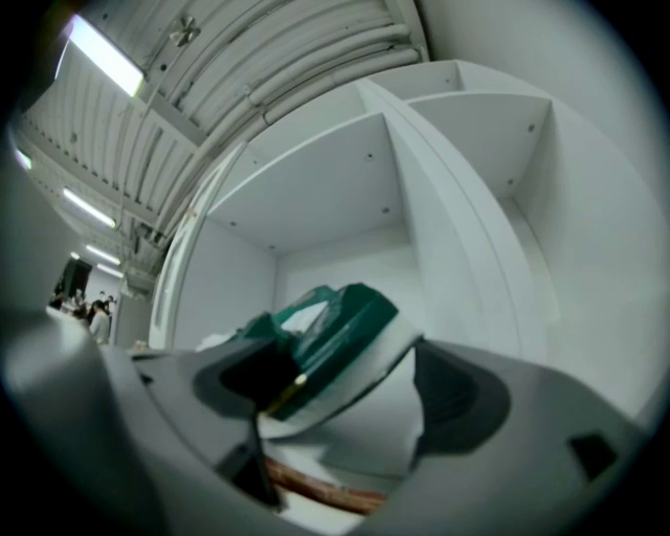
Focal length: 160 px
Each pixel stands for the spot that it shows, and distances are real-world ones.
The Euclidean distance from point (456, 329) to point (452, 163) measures 120 millimetres.
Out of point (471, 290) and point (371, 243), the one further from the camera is point (371, 243).
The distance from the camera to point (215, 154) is 1072 millimetres.
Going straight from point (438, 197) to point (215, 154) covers 1865 millimetres.
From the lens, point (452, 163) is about 82 millimetres away.
